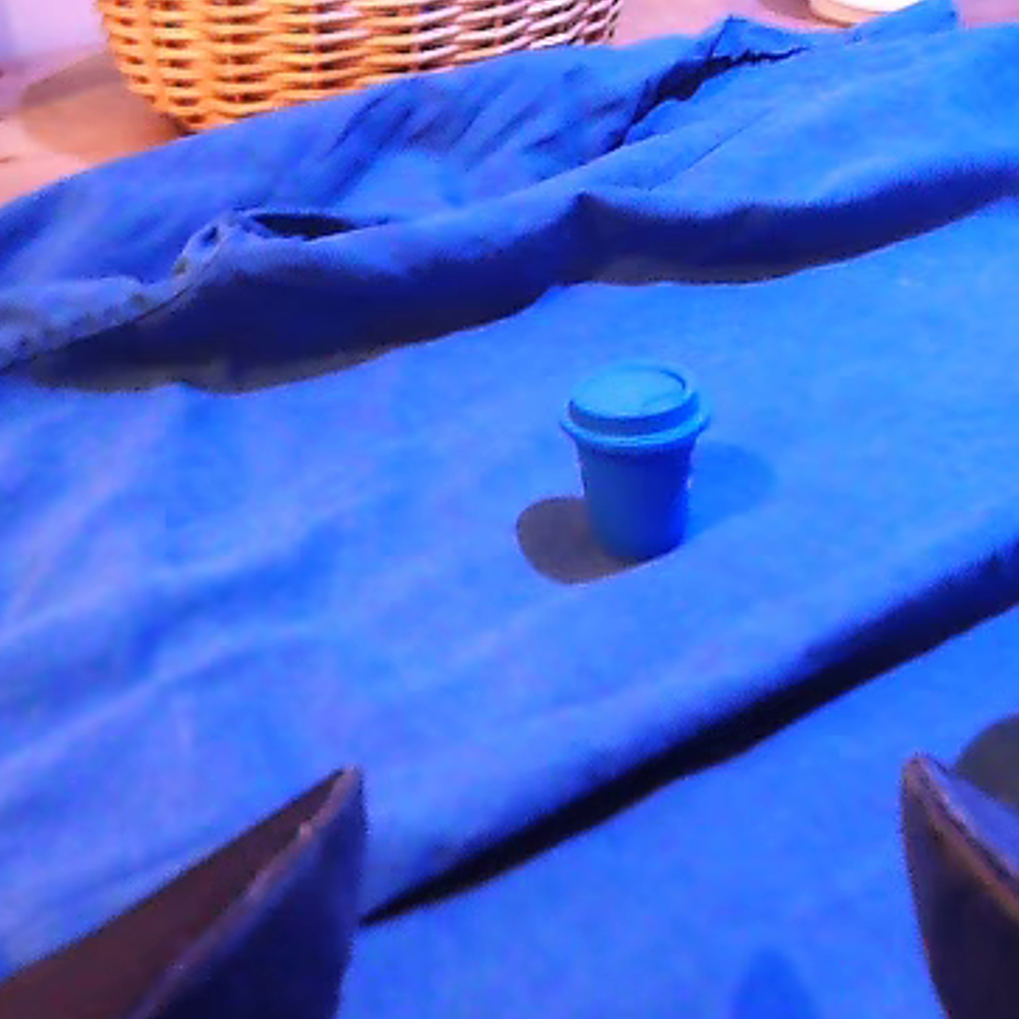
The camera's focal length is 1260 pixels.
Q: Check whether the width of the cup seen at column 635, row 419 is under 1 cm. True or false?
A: False.
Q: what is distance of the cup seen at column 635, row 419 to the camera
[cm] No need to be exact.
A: 29 cm.
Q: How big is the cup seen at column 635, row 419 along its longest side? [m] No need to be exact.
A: 0.05 m.
